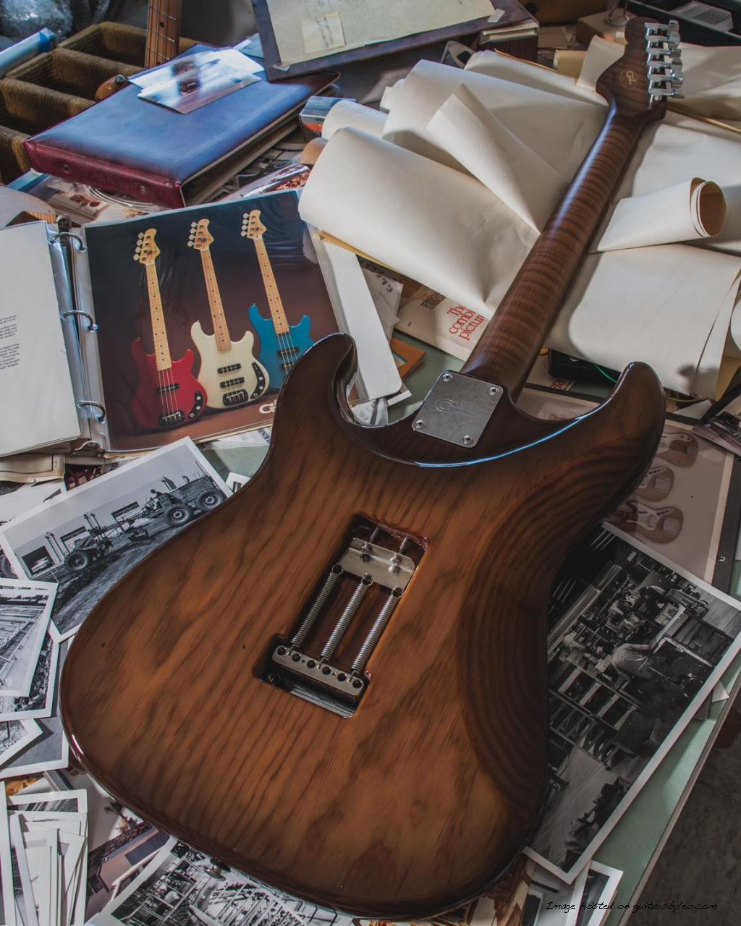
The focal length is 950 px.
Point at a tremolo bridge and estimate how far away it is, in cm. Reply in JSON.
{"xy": [346, 618], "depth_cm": 64.2}
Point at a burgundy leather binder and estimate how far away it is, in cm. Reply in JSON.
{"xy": [171, 139], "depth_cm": 101.7}
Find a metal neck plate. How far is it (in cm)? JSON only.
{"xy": [457, 409], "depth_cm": 72.4}
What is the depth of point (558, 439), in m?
0.685
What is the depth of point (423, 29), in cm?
115.0
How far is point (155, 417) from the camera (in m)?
0.817
